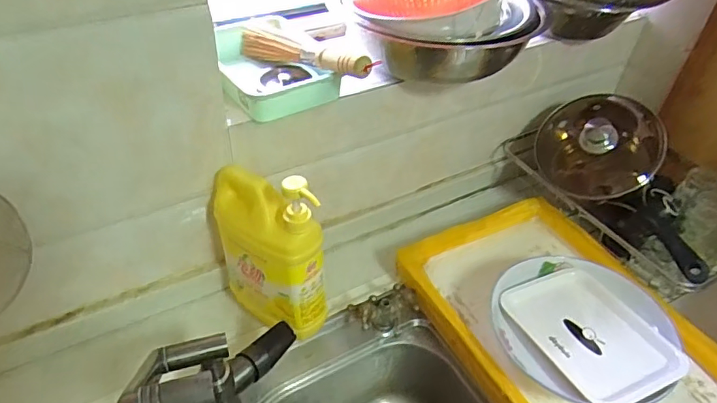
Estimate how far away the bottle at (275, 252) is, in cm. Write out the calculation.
Opposite edges: (286, 177), (302, 339)
Actual span parallel to the image plane ~ 20.2 cm
Apparent span = sqrt((302 - 286)**2 + (339 - 177)**2) = 163 px
Focal length ~ 520 px
Depth = focal length * actual span / apparent span = 520 * 20.2 / 163 = 64.4 cm
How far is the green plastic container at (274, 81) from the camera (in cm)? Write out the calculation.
Opposite edges: (221, 75), (340, 76)
Actual span parallel to the image plane ~ 15.9 cm
Apparent span = sqrt((340 - 221)**2 + (76 - 75)**2) = 119 px
Depth = focal length * actual span / apparent span = 520 * 15.9 / 119 = 69.5 cm
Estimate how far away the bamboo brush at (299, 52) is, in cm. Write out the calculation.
Opposite edges: (241, 36), (377, 63)
Actual span parallel to the image plane ~ 17.9 cm
Apparent span = sqrt((377 - 241)**2 + (63 - 36)**2) = 139 px
Depth = focal length * actual span / apparent span = 520 * 17.9 / 139 = 67.0 cm
